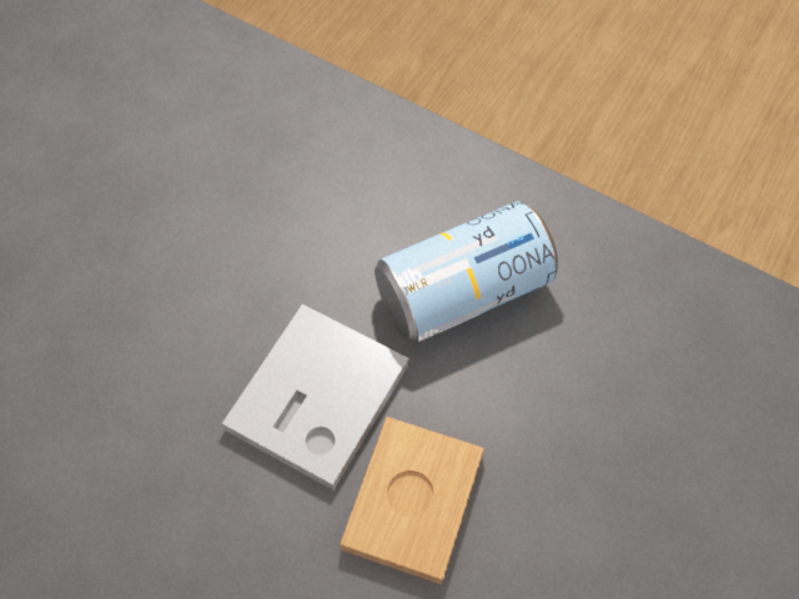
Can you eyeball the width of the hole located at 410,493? 3 cm.
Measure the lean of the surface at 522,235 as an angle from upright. 79°.
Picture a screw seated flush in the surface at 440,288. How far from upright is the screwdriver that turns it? 31°.
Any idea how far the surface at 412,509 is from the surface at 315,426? 9 cm.
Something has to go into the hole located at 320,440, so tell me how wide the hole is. 2 cm.
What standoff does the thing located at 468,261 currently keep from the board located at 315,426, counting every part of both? 1 cm.
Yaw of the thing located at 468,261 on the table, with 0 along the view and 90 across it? 63°.
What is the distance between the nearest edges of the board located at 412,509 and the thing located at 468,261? 6 cm.
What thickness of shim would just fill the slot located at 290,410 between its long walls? 1 cm.
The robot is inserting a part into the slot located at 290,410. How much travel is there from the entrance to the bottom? 1 cm.
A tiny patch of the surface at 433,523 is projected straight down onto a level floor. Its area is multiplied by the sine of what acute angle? 90°.
